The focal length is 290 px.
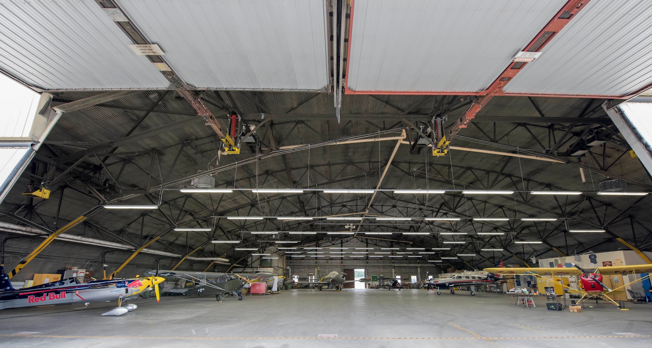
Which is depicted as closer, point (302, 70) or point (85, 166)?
point (302, 70)

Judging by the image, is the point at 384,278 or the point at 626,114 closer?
the point at 626,114

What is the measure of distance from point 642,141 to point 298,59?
774 cm

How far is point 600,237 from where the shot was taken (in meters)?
23.5

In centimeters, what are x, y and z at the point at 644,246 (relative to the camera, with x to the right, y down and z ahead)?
(2219, 503, 1964)

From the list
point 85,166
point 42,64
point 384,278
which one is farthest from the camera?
point 384,278

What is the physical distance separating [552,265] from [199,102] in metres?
31.0

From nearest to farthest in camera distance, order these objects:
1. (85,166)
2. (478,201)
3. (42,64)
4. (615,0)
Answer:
(615,0) → (42,64) → (85,166) → (478,201)

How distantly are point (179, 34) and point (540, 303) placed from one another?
2053 centimetres

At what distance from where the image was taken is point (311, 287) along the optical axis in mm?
41290

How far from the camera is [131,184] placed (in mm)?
15997

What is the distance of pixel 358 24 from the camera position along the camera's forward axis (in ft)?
15.5

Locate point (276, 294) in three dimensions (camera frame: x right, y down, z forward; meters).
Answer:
(-4.43, 10.84, 26.47)

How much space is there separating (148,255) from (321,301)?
17.1 meters

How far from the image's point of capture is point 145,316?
11020 mm

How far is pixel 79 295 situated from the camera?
42.2 feet

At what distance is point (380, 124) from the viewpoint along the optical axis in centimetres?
1337

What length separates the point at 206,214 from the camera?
2100 cm

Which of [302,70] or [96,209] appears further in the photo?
[96,209]

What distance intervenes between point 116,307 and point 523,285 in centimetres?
3181

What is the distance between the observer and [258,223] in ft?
94.1

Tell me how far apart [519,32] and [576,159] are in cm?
1287

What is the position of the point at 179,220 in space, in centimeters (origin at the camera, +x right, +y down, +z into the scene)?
(-1081, 342, 2199)
